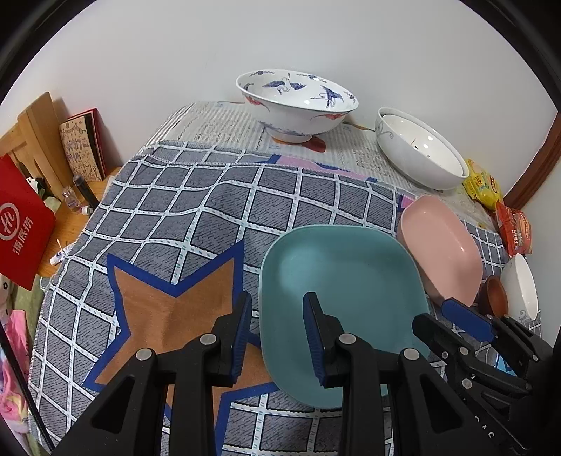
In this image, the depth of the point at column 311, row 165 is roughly 25.5 cm.
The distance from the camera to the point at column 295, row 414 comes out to 12.7 cm.
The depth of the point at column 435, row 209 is 24.2 cm.
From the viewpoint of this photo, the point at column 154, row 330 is 13.5 cm away.
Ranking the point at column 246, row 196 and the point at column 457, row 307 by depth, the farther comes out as the point at column 246, row 196.
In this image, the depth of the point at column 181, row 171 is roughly 23.4 cm.
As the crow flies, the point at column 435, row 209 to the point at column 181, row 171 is 34.2 cm.
